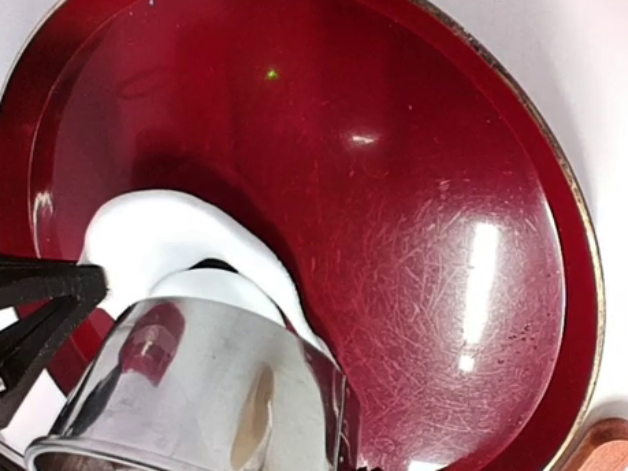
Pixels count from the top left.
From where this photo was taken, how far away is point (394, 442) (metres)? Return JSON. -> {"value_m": 0.210}
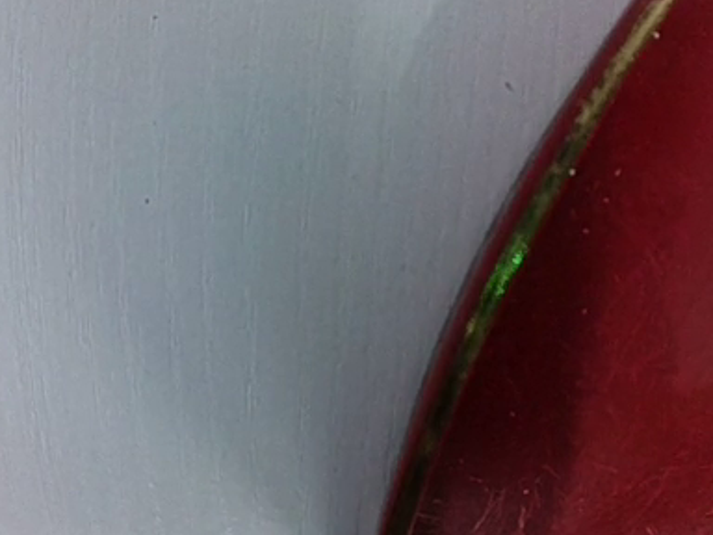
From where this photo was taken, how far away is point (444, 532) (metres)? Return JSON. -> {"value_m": 0.088}
